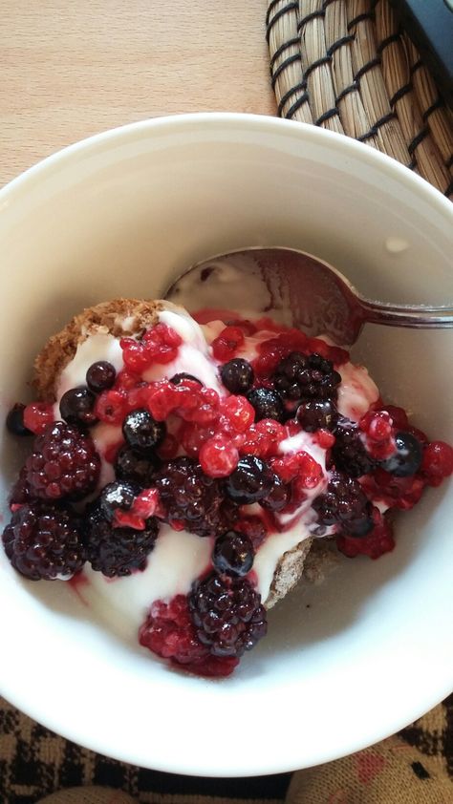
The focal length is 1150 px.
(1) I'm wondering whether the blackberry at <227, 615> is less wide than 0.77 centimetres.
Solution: no
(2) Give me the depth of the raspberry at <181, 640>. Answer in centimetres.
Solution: 26.7 centimetres
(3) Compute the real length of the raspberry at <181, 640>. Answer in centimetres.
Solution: 2.4 centimetres
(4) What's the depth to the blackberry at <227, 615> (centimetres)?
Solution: 26.2 centimetres
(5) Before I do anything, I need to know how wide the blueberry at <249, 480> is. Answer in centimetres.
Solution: 1.1 centimetres
